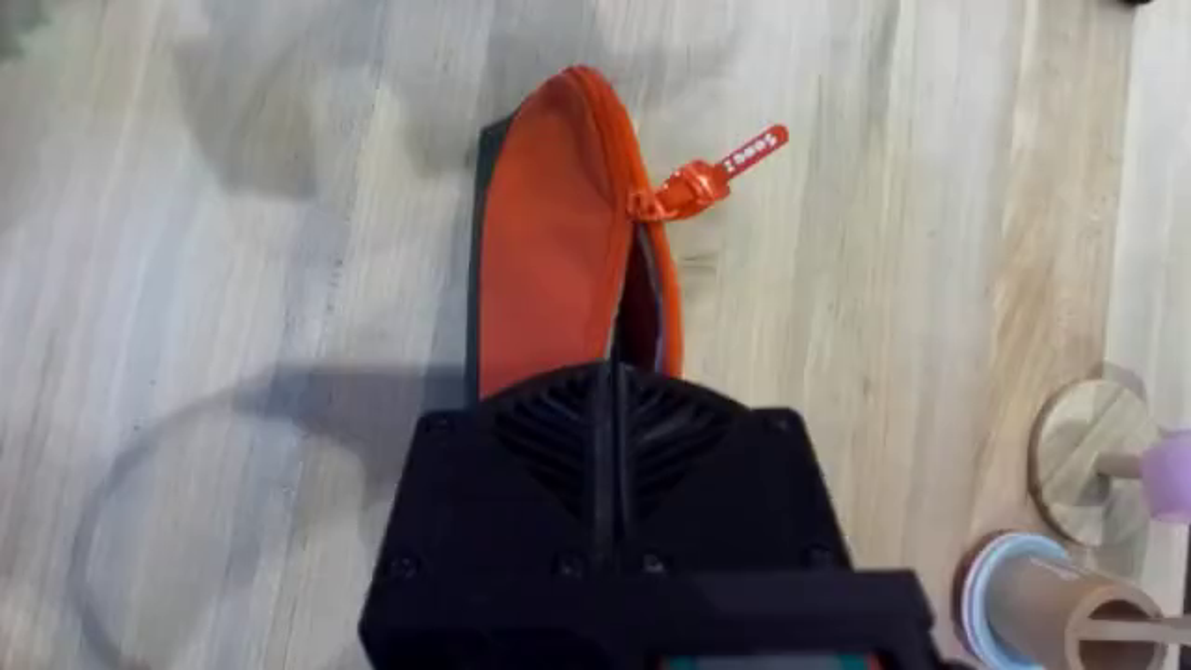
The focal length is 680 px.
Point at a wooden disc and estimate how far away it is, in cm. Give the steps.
Location: (1093, 419)
Edges: (1081, 543), (1103, 380)
Span in the image = sqrt((1103 - 1081)^2 + (543 - 380)^2) = 164 px
Real span: about 10.0 cm
Distance = focal length * real span / span in the image = 680 * 10.0 / 164 = 41.5 cm
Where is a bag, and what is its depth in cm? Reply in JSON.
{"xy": [572, 263], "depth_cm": 25.1}
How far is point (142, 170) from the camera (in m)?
0.289
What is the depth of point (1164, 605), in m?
0.434
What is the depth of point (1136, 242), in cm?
44.4
